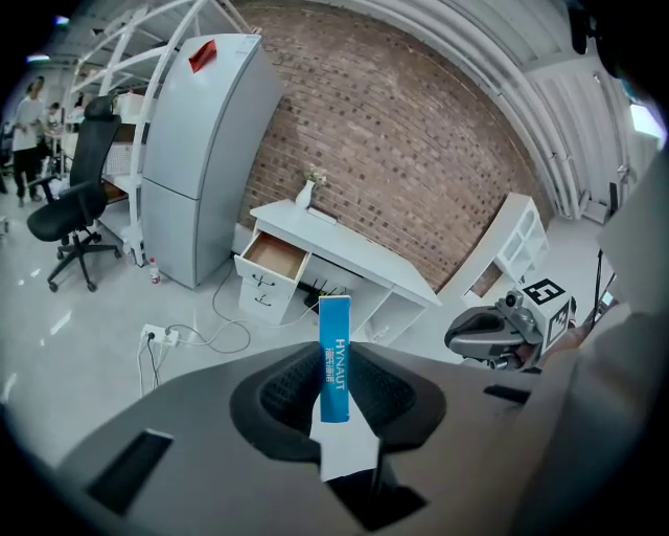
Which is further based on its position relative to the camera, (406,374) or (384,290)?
(384,290)

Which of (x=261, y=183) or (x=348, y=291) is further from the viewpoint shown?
(x=348, y=291)

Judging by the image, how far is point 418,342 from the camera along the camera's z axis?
1703 mm

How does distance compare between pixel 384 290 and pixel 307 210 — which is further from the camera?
pixel 307 210

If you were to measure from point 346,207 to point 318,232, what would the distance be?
54.3 centimetres

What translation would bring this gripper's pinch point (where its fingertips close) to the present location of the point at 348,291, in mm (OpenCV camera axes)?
(118, 212, 1506)

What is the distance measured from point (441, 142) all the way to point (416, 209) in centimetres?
66.5

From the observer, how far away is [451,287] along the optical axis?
160.6 cm

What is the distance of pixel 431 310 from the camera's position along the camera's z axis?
175.6cm

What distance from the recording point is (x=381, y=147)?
3.544 ft

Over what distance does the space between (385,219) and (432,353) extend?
153.4 cm

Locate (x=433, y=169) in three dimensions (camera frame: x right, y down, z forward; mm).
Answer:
(861, -863, 1145)

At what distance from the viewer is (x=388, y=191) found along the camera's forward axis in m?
1.258

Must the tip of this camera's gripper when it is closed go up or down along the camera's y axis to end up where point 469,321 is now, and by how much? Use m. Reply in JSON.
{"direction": "down", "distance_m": 0.028}

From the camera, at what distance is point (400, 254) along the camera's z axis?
156.0 centimetres

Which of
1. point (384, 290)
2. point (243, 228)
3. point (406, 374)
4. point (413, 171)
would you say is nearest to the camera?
point (406, 374)

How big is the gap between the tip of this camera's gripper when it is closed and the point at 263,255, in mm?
913

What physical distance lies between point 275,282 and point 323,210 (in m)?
0.752

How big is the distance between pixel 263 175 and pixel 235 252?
825 mm

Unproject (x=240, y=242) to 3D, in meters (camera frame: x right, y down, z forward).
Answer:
(-0.952, -0.236, 1.425)

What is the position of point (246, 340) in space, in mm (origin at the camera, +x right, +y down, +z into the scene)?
(-627, 520, 950)

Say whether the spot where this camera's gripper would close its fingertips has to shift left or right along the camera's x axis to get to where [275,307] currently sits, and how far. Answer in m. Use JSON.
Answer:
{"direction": "left", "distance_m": 0.445}

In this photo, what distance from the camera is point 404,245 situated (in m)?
1.508

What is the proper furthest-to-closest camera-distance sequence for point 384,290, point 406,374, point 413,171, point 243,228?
1. point 243,228
2. point 413,171
3. point 384,290
4. point 406,374

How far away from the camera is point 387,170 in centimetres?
117.2

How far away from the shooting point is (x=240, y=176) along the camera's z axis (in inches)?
39.80

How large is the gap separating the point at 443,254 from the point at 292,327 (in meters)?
1.724
